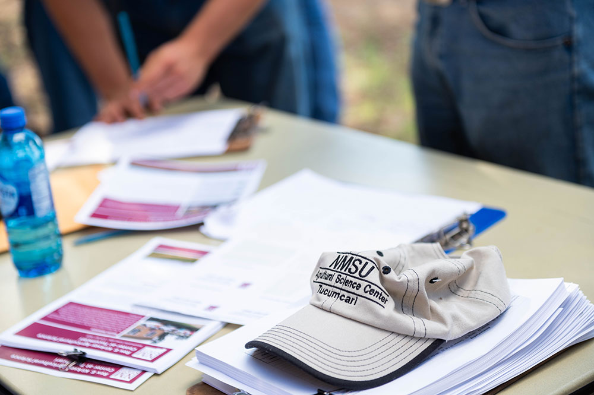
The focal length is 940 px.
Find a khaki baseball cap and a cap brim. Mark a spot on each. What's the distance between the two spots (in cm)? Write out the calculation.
Khaki baseball cap: pixel (388, 310), depth ~ 78.7 cm
Cap brim: pixel (343, 349), depth ~ 77.1 cm
Gap across the image ~ 4.8 cm
Depth gap = 78.7 - 77.1 = 1.6 cm
Straight-line distance = sqrt(gap across the image**2 + depth gap**2) = sqrt(4.8**2 + 1.6**2) = 5.1 cm
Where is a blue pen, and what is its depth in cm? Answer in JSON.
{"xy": [130, 47], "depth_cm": 157.2}
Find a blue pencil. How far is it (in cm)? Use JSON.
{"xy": [100, 236], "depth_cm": 109.8}
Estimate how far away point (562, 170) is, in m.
1.276
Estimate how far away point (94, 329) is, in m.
0.904
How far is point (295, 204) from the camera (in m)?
1.126
